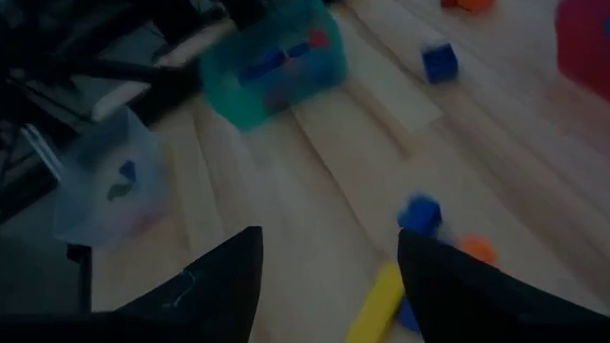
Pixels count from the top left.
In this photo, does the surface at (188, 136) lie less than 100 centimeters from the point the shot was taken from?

yes

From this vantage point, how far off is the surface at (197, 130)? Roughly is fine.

approximately 53 centimeters

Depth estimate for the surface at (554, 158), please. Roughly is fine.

approximately 30 centimeters

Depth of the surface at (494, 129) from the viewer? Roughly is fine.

approximately 34 centimeters

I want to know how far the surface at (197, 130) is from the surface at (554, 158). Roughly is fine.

approximately 44 centimeters

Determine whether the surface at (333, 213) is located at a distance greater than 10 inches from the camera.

yes

